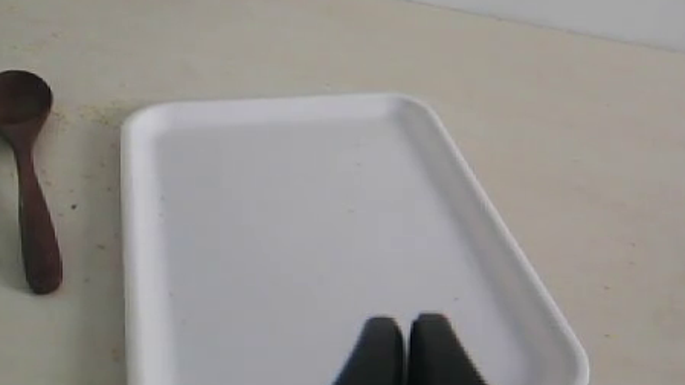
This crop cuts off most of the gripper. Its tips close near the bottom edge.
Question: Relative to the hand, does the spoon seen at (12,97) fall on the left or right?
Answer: It's left for the spoon seen at (12,97).

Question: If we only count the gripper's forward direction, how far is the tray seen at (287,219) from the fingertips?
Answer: It's 0.28 m.

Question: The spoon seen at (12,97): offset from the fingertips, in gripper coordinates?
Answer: It's 0.23 m to the left, 0.05 m down and 0.34 m forward.

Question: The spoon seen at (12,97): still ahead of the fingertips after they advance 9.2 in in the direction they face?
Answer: Yes.

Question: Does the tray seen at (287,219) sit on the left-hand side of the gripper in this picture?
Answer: Yes.

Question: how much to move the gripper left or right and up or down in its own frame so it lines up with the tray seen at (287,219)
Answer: Aligning the claw with the tray seen at (287,219) in the end effector's frame takes 0.06 m to the left and 0.10 m down.

